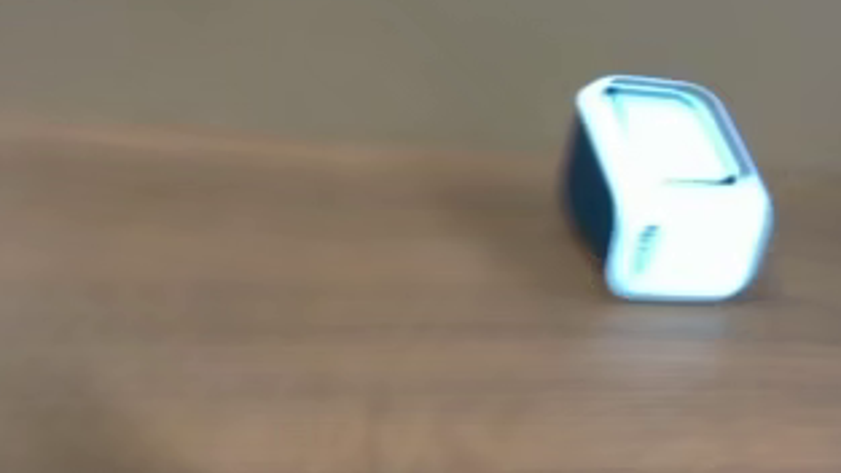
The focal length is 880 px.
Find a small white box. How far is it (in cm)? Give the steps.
Location: (667, 197)
Edge pixels: (565, 188), (764, 188)
Apparent span = 764 − 565 = 199 px
True span ≈ 11.3 cm
Depth = focal length × true span ÷ apparent span = 880 × 11.3 ÷ 199 = 50.0 cm
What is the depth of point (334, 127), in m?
0.621
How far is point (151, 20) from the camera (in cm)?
56.4
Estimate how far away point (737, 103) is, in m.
0.656
